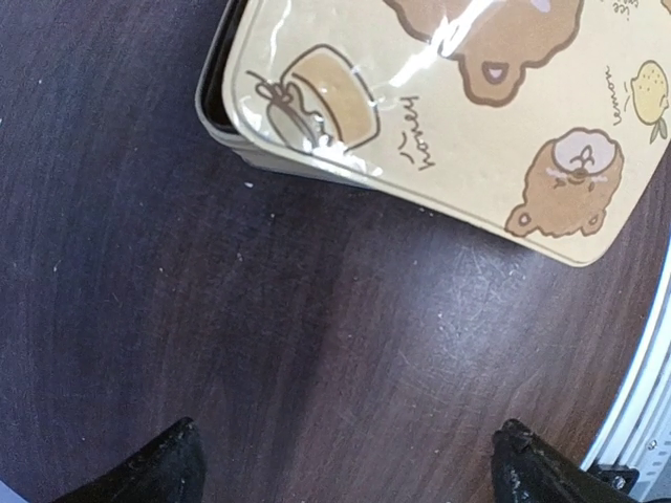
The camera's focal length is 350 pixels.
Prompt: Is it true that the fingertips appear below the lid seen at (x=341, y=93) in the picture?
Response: Yes.

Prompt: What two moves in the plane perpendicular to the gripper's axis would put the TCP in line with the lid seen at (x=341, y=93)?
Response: It's 0.2 cm to the left and 9.2 cm up in the gripper's frame.

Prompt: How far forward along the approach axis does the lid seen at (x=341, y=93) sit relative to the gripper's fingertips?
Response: Something like 3.8 cm.

